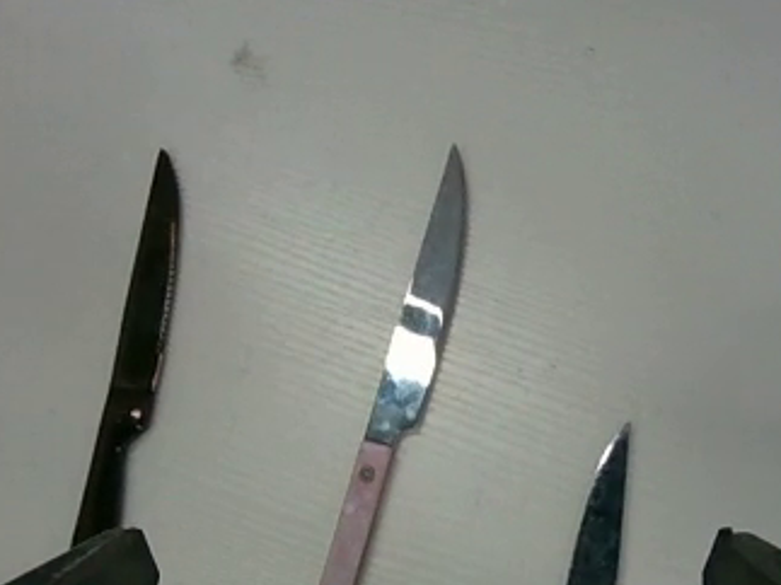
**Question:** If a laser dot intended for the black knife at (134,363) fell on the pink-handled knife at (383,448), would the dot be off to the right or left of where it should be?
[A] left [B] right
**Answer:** B

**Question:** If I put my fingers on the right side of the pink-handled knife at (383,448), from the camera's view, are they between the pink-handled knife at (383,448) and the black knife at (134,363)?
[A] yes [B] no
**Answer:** B

